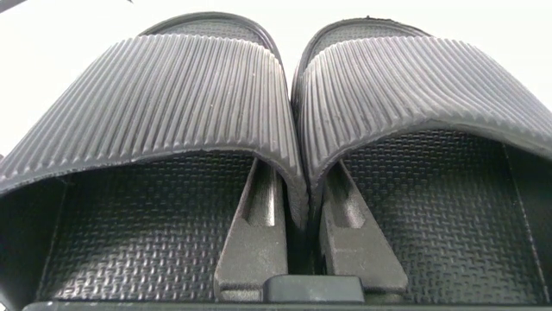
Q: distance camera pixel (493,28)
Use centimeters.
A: around 36.2 cm
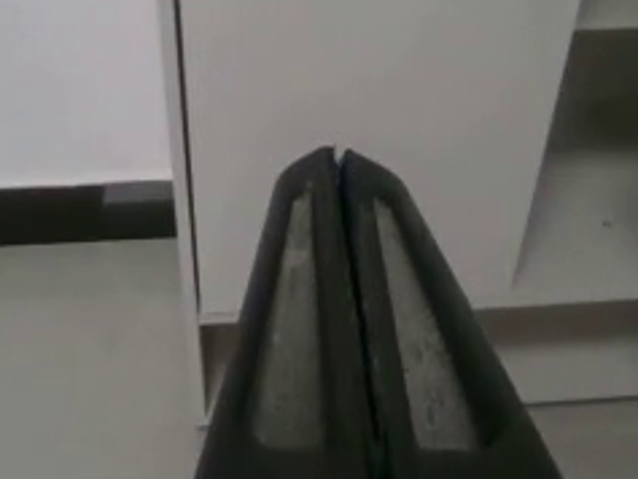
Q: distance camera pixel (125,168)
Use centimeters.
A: around 81.5 cm
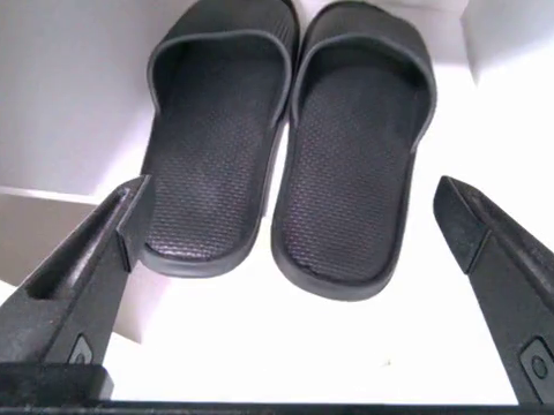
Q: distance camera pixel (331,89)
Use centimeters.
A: around 20.9 cm
